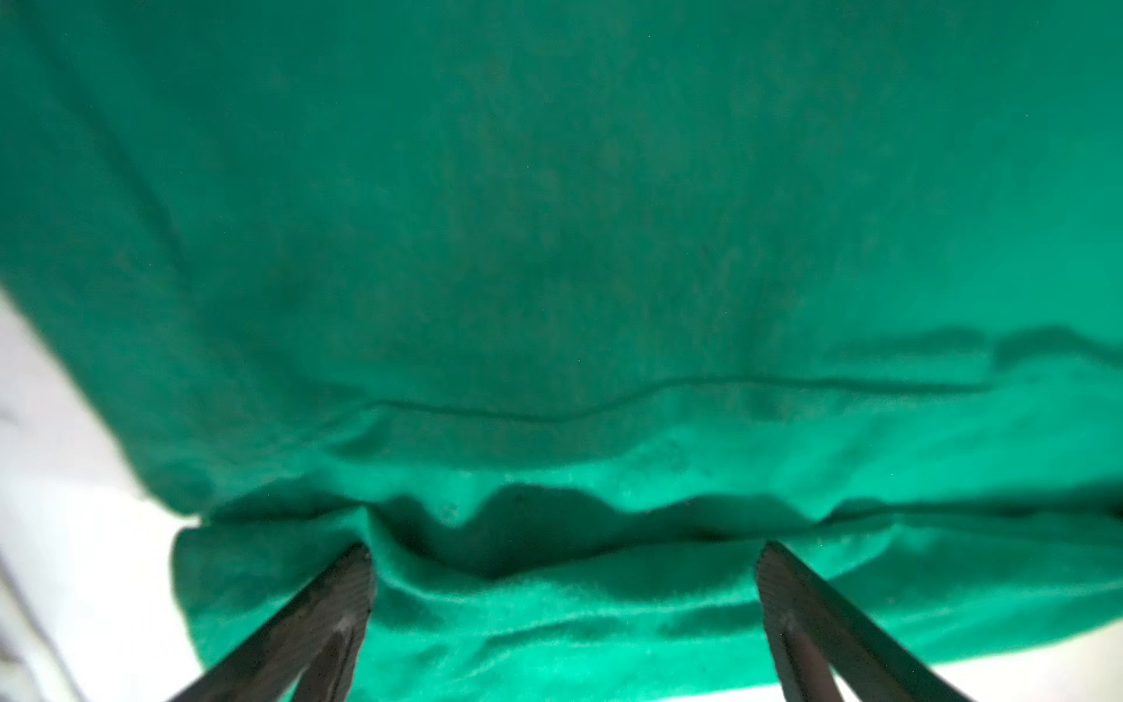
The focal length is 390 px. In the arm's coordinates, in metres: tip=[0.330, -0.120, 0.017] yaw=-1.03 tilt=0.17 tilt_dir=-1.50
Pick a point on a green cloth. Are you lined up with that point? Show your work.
Green cloth: pixel (559, 296)
Going straight down, the gripper lands at: (554, 530)
Gap right in the image ~ 0.002 m
Gap up in the image ~ 0.060 m
Image right, in the arm's axes = (cos(yaw), sin(yaw)) = (cos(-1.03), sin(-1.03)) = (0.515, -0.857)
Image up, in the arm's axes = (-sin(yaw), cos(yaw)) = (0.857, 0.515)
Move = gap right * image right + gap up * image up = 0.002 * (0.515, -0.857) + 0.060 * (0.857, 0.515) = (0.052, 0.029) m
Goal = tip + move = (0.330, -0.120) + (0.052, 0.029) = (0.382, -0.091) m
Length of the move = sqrt(0.052**2 + 0.029**2) = 0.060 m
Lined up (within 0.02 m)? 0.060 >= 0.02, so no
